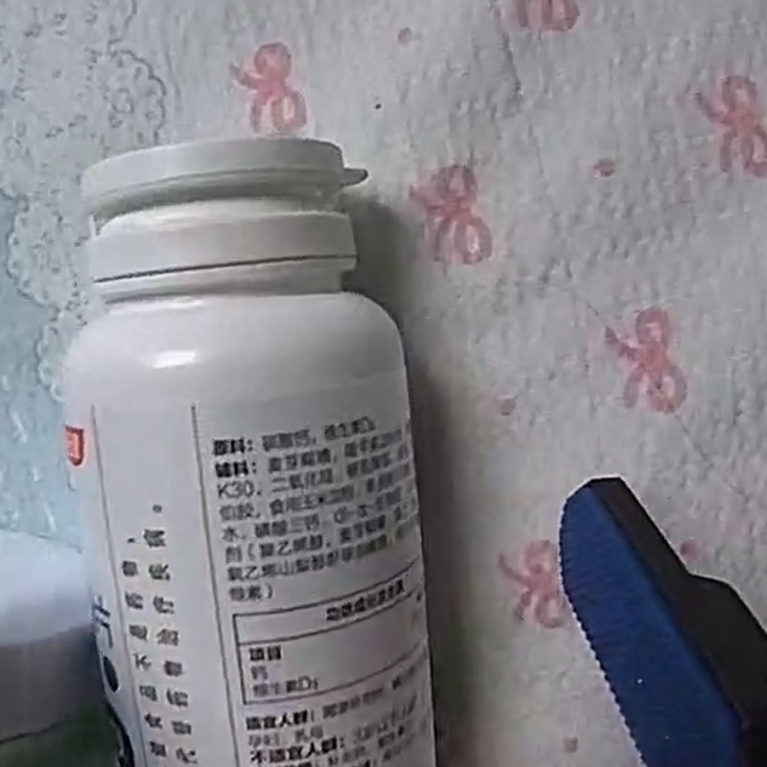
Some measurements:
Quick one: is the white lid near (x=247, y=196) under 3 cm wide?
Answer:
yes
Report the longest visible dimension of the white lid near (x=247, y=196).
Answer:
about 3.4 cm
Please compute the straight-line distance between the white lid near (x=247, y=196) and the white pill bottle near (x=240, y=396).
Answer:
about 2.6 cm
